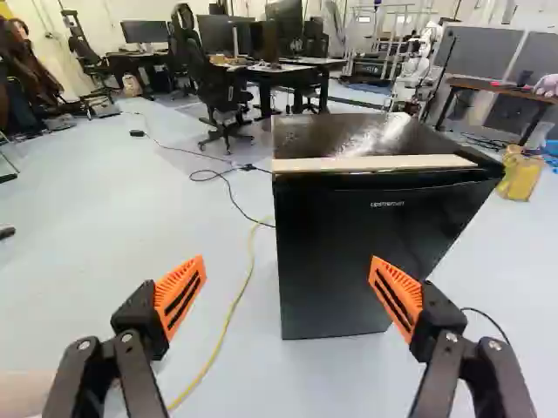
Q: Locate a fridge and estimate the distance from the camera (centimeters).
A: 366,252, 54 cm
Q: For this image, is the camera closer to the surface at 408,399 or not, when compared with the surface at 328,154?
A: nope
